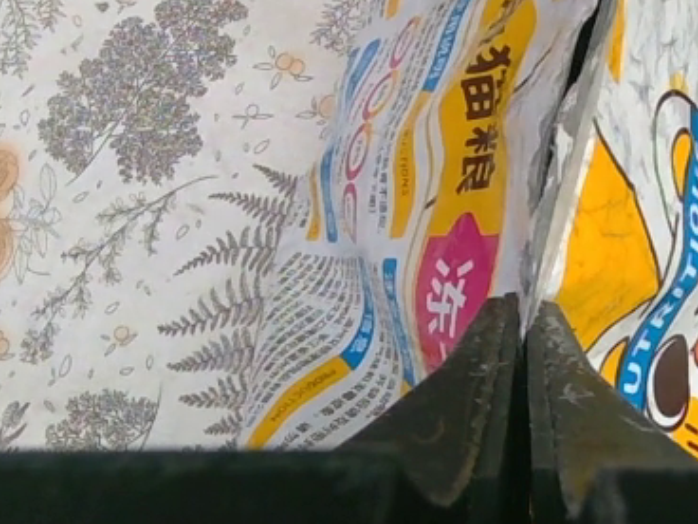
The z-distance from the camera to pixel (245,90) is 45.5cm.
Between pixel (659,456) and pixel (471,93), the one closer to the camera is pixel (659,456).
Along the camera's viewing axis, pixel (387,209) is 21.4cm out.
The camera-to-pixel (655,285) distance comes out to 18.4cm.
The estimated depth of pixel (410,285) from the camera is 19.2cm.
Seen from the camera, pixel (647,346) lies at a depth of 19.0cm.
